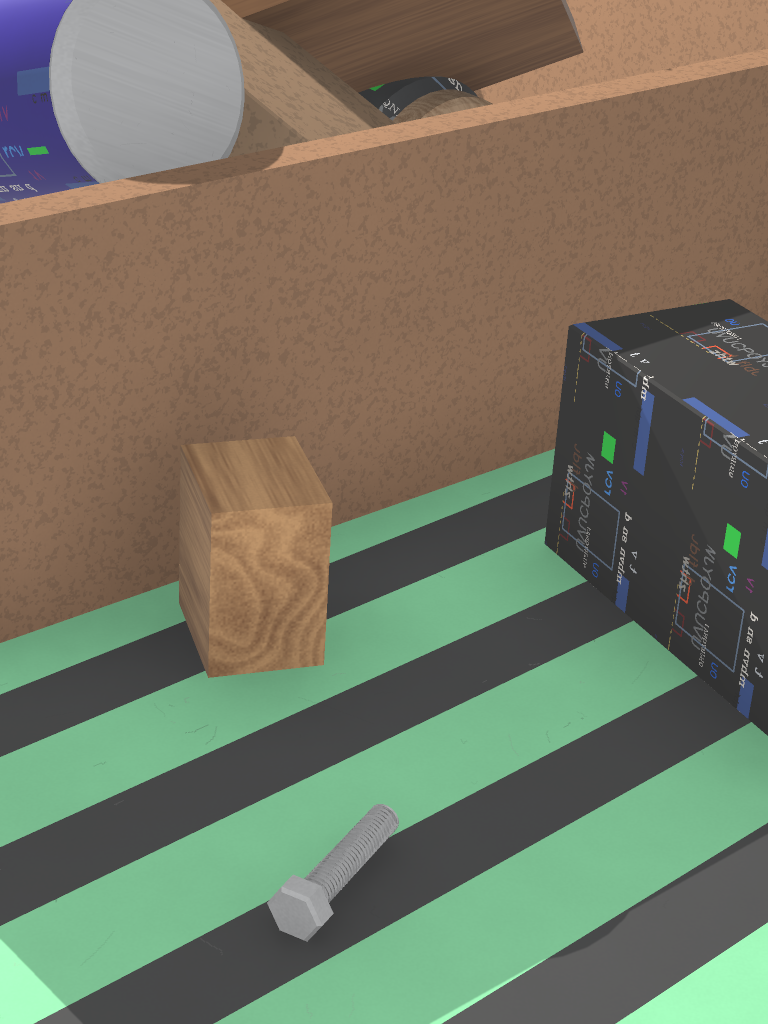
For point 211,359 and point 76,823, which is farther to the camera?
point 211,359

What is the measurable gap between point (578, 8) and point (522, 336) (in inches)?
9.88

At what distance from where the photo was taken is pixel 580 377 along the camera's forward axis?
0.58m

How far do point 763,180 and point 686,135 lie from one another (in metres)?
0.05

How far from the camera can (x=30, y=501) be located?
53.3 centimetres

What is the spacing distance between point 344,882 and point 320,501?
0.361 feet

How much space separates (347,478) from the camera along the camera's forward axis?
61.1 centimetres

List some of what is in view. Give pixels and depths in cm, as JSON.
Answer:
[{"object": "bolt", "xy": [329, 876], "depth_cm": 45.1}]

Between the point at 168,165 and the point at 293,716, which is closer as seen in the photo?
the point at 293,716

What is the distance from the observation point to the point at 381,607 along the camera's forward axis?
57.4 centimetres

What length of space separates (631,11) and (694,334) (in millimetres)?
280

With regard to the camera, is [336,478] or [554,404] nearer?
[336,478]

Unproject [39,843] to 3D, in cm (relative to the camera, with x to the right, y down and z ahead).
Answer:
(-8.1, 7.8, 47.0)

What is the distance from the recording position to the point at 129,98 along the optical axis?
1.833 feet

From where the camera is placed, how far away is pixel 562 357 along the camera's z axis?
0.66 meters

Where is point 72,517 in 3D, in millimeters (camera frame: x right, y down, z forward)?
(-85, 2, 545)

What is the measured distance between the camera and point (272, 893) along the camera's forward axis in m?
0.46

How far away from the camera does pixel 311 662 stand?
54.4cm
